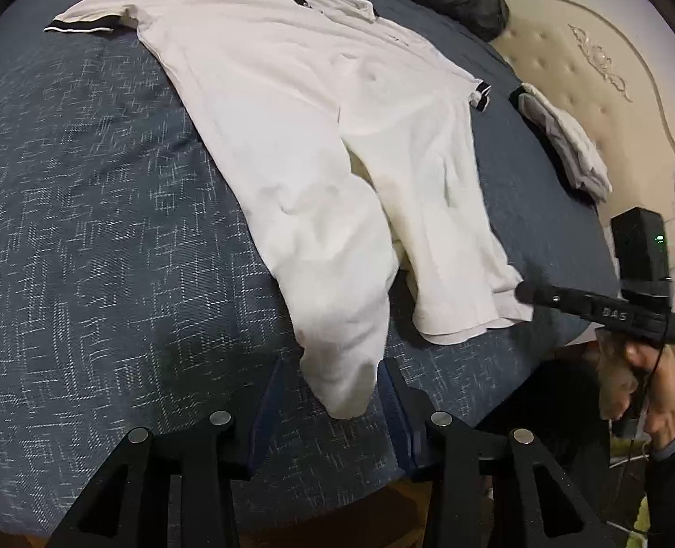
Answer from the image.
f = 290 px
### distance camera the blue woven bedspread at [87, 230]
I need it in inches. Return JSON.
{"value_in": 4.5}

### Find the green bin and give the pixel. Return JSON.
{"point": null}

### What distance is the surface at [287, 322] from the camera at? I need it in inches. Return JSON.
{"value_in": 6.0}

